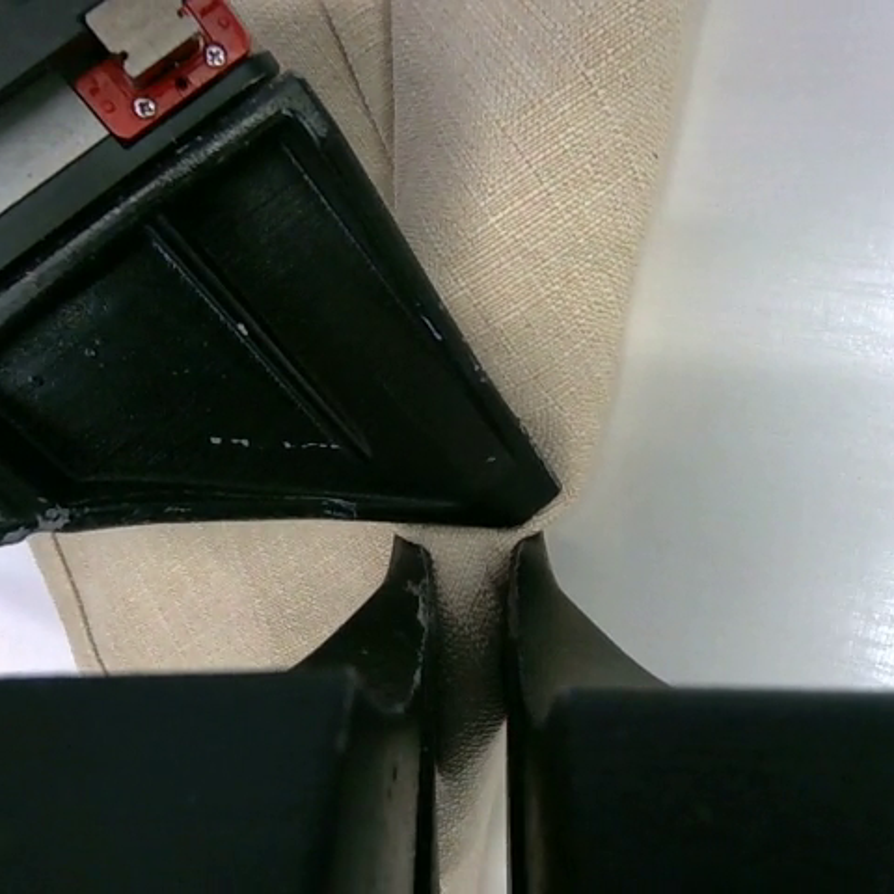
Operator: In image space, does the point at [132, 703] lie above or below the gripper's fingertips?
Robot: Below.
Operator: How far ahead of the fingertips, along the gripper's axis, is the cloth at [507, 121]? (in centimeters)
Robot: About 5.7 cm.
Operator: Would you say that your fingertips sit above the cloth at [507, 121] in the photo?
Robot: No.
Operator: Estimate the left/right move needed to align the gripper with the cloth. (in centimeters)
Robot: Right 0.6 cm.
